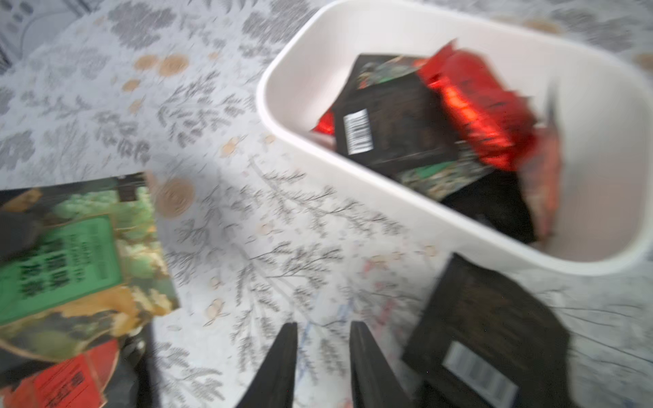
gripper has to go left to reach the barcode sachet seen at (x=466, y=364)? no
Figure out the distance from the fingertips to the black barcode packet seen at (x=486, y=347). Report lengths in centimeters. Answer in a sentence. It's 11.7 centimetres.
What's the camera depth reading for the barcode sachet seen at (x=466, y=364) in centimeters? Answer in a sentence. It's 13.9 centimetres away.
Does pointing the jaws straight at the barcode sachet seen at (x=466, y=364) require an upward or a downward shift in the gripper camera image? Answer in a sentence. I'd say down.
